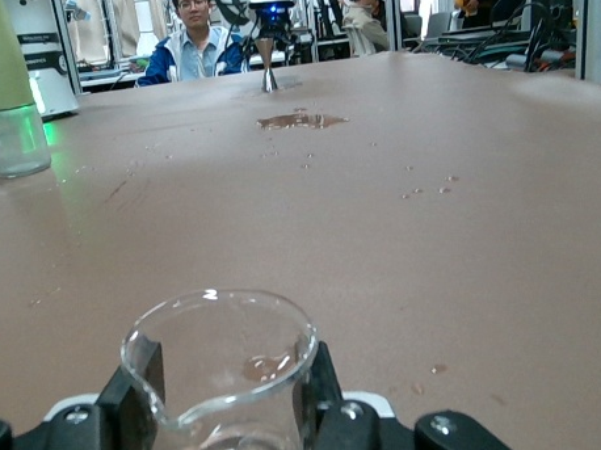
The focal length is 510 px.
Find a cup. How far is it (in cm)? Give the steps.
Pixel: (230, 427)
Endpoints: (137, 390), (306, 390)
Size in the image = 306 - 137 = 169 px
True size ~ 4.4 cm
Distance = focal length * true size / size in the image = 510 * 4.4 / 169 = 13.3 cm
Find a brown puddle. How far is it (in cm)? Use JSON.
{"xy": [315, 121], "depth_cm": 73.3}
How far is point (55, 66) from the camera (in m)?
1.169
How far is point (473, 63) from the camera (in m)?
1.272
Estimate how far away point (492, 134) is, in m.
0.535
